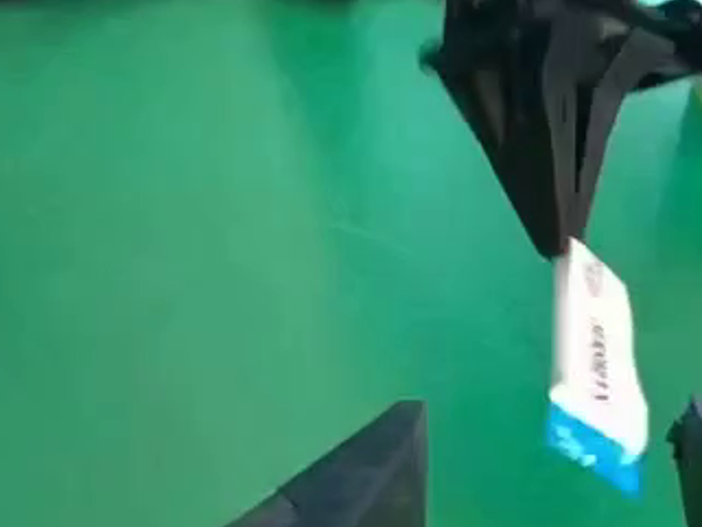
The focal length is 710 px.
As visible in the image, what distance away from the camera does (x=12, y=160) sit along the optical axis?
456 millimetres

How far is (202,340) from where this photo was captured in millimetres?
363

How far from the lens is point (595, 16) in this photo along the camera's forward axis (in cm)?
21.9

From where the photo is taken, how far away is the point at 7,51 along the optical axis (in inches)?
20.64

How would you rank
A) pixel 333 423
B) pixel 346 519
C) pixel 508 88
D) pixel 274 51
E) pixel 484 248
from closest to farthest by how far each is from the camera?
1. pixel 346 519
2. pixel 508 88
3. pixel 333 423
4. pixel 484 248
5. pixel 274 51

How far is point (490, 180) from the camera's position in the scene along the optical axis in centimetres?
41.5

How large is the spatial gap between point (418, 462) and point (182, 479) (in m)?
0.250

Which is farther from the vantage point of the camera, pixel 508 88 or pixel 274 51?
pixel 274 51

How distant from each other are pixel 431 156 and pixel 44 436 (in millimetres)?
248

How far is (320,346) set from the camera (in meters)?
0.354

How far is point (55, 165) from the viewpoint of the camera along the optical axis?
1.481 ft

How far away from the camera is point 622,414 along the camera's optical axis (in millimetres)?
184

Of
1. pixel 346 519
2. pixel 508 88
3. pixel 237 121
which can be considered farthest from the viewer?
pixel 237 121

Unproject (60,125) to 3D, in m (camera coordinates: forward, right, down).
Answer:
(0.473, -0.170, -0.081)

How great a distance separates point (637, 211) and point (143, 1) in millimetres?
382

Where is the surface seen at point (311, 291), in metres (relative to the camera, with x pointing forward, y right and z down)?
(0.375, -0.018, 0.015)

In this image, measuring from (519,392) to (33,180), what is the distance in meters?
0.299

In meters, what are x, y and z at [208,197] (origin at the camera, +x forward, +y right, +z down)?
(0.424, -0.076, -0.036)

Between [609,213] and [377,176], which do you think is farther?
[377,176]

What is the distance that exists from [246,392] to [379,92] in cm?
22.6

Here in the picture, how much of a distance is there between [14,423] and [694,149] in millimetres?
394

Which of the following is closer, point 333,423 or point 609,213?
point 333,423

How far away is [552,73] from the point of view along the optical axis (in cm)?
21.6
